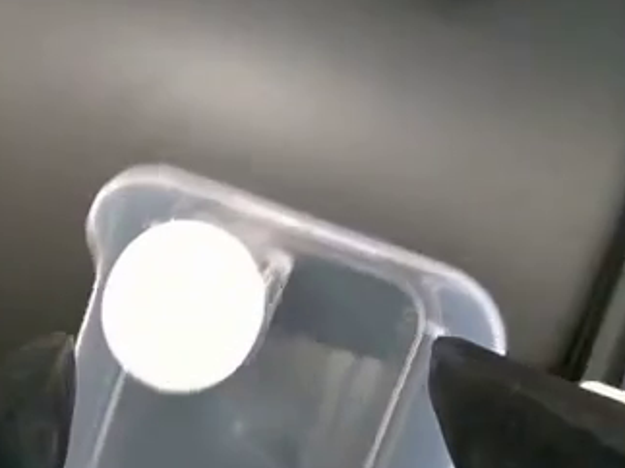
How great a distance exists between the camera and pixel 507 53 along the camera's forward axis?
0.983 feet

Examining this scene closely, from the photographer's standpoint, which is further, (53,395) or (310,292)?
(310,292)

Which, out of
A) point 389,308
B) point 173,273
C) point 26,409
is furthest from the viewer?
point 389,308

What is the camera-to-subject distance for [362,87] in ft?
0.991

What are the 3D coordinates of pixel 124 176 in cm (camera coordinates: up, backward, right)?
(2.9, -30.6, -9.4)

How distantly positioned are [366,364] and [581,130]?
13.9 cm

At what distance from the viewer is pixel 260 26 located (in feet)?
0.997

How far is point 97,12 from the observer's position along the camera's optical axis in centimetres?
30.7

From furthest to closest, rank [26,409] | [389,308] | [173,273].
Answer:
[389,308]
[173,273]
[26,409]

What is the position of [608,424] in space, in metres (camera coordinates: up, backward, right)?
(-0.022, -0.079, 0.033)

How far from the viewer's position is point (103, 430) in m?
0.304

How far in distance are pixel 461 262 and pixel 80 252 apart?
7.24 inches

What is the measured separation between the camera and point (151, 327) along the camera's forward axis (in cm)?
18.0

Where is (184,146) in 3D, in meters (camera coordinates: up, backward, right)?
(0.043, -0.305, -0.063)

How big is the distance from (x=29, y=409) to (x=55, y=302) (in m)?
0.247

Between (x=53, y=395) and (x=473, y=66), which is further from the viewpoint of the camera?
(x=473, y=66)

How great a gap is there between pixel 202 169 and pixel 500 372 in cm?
23.2

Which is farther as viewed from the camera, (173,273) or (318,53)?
(318,53)

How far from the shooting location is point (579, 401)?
85 millimetres

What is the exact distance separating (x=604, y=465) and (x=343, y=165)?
237 millimetres

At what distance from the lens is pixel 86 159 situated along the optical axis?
30.6 cm

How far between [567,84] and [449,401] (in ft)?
0.763

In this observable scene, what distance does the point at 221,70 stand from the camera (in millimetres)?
305
